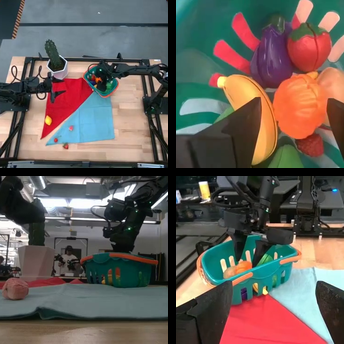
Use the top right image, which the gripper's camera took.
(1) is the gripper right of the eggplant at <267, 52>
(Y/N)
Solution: Y
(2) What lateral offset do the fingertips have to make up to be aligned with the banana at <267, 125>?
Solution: Roughly 2.2 cm to the left for the banana at <267, 125>.
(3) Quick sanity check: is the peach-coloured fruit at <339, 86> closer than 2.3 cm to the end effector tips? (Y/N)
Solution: N
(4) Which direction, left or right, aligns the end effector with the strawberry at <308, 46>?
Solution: Going by the photo, right.
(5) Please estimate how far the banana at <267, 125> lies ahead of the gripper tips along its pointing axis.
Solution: 1.8 cm along the approach axis.
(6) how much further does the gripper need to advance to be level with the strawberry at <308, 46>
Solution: 4.7 cm more.
